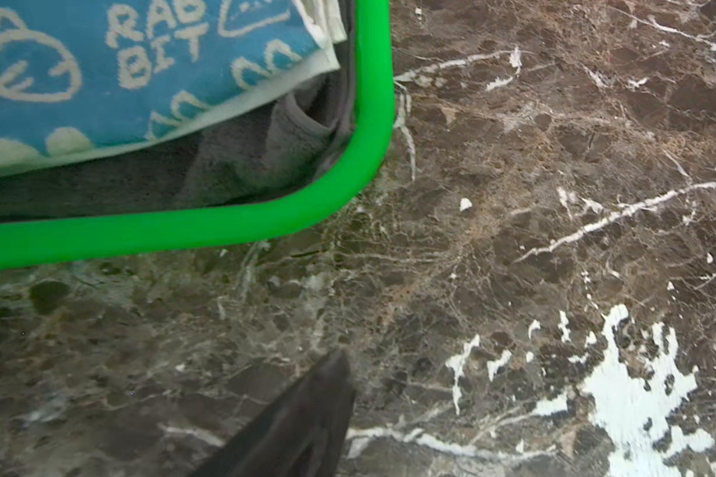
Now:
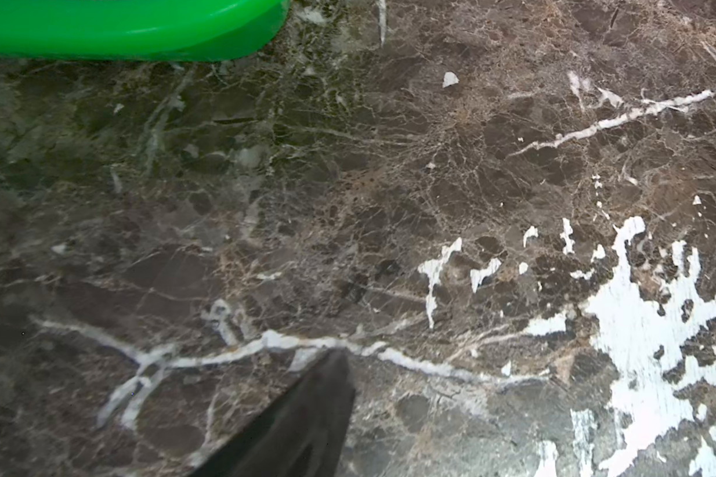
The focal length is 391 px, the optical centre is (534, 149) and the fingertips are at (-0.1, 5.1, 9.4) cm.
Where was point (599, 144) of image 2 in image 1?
[586, 245]
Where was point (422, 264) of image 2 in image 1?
[448, 359]
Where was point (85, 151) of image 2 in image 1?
[200, 288]
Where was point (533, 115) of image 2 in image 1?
[531, 226]
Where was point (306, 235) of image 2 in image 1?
[359, 342]
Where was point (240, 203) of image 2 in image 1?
[310, 320]
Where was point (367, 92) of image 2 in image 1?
[403, 221]
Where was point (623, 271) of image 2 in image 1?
[612, 353]
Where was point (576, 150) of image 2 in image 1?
[567, 251]
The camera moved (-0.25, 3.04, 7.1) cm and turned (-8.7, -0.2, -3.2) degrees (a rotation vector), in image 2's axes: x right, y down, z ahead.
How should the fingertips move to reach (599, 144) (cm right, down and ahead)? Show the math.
Same point in image 1: (586, 245)
Lens distortion: small, but non-square pixels can throw off triangulation
Depth by eye ≈ 26.5 cm
Right of the camera = (x − centre x) × depth ÷ focal length = (599 − 534) × 26.5 ÷ 391 = 4.4 cm
Down from the camera = (y − centre y) × depth ÷ focal length = (144 − 149) × 26.5 ÷ 391 = -0.3 cm
Offset = (right, down, depth) − fingertips = (4.4, -0.3, 26.5) − (-0.1, 5.1, 9.4) = (4.5, -5.4, 17.1) cm
Would closing now pinch that exact spot? no
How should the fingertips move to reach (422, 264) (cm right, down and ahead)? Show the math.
Same point in image 1: (448, 359)
Lens distortion: small
Corrected for the turn = (448, 359) rotated by (8.7, 0.2, 3.2) degrees = (446, 283)
Shift in x = 446 − 422 = 24 px
Pixels from centre = 446 − 534 = -88 px
Depth = (focal length × move right − pixels from centre × move ahead) ÷ shift = (391 × (-0.25) − (-88) × 7.1) ÷ 24 = (-97.75 − (-624.8)) ÷ 24 = 527.05 ÷ 24 = 22.0 cm
Right of the camera ≈ -6.3 cm
Down from the camera ≈ 6.0 cm
Offset = (right, down, depth) − fingertips = (-6.3, 6.0, 22.0) − (-0.1, 5.1, 9.4) = (-6.2, 0.9, 12.6) cm
Would closing now pinch that exact spot? no
